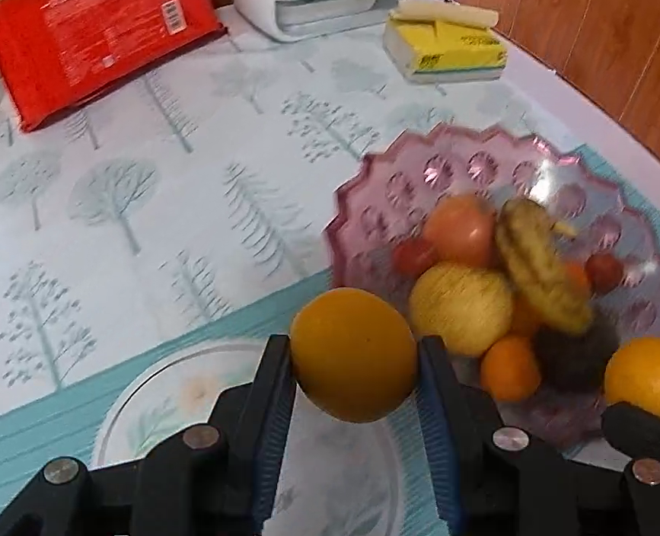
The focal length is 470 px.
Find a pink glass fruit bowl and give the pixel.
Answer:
[471,166]

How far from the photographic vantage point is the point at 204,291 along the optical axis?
0.354m

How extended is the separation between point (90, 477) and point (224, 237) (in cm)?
32.1

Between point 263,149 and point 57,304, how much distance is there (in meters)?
0.244

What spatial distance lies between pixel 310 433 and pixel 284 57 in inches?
17.95

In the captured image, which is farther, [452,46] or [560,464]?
[452,46]

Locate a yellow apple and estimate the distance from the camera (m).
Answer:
(461,308), 0.280 m

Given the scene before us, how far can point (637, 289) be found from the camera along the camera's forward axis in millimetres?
319

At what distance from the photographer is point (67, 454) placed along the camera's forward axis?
10.63 inches

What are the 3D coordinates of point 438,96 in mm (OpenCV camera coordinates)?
(129, -204, 522)

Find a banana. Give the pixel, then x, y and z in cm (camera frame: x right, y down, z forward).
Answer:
[541,267], at (12.5, 0.1, 25.9)

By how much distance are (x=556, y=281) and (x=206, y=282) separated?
0.829 feet

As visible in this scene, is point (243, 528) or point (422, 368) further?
point (422, 368)

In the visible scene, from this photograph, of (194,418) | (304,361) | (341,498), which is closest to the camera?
(304,361)

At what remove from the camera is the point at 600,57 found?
5.218 feet

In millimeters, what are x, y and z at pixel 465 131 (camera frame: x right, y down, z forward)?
(117, -117, 381)

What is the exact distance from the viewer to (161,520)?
6.1 cm

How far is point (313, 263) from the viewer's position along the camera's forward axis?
1.233 ft

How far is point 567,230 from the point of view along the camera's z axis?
347mm

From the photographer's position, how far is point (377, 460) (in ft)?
0.947

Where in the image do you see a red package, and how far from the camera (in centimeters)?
[98,20], 42.8 centimeters
